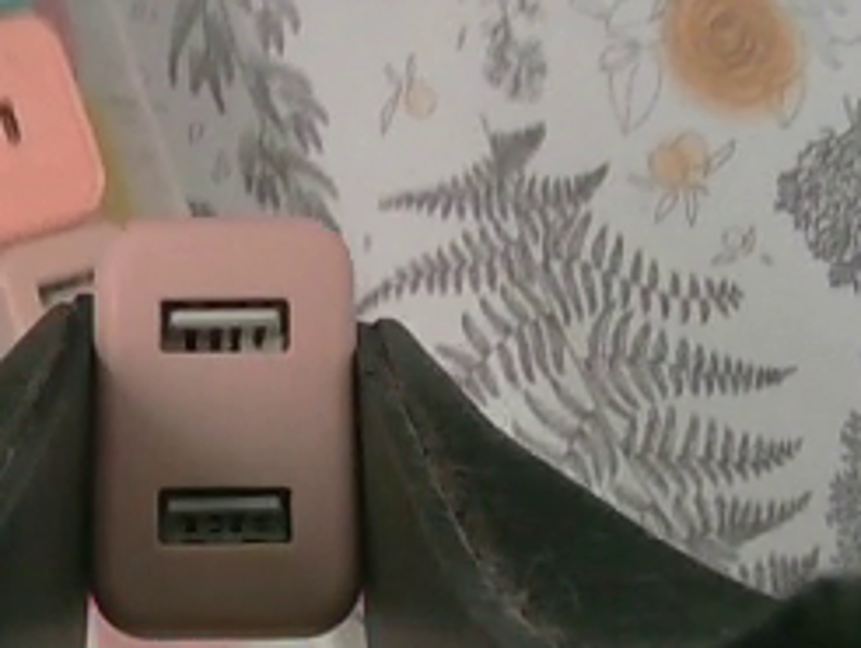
Query: Which half of the picture would contain the brownish-pink USB plug, left or right, after a flip that keeps the left and right edges where they are?
Result: left
Query: Suppose the picture is rotated 270 degrees counterclockwise. Is the brownish-pink USB plug then in the top or bottom half?
Result: top
